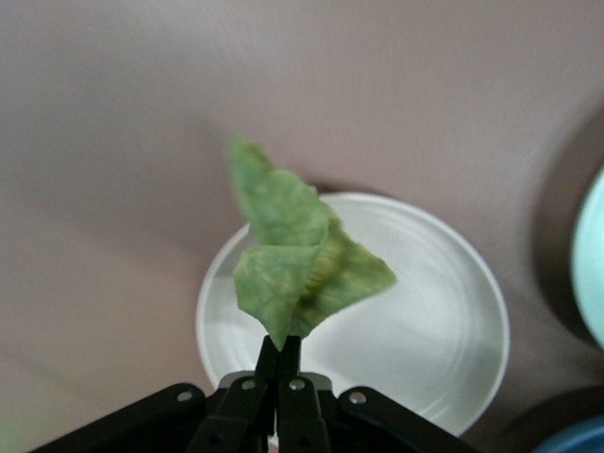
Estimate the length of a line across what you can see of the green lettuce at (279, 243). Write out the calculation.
Physical size ≈ 4.8 cm
Edge pixels: (235, 286), (323, 202)
Size in pixels = √((323 - 235)² + (286 - 202)²) = 122 px
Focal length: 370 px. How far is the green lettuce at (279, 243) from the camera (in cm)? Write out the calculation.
Distance = focal length × physical size / size in pixels = 370 × 4.8 / 122 = 14.6 cm
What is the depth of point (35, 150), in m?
0.256
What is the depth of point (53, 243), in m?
0.275
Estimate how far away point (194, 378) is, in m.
0.290
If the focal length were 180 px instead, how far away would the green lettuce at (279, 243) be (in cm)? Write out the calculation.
Distance = focal length × physical size / size in pixels = 180 × 4.8 / 122 = 7.1 cm
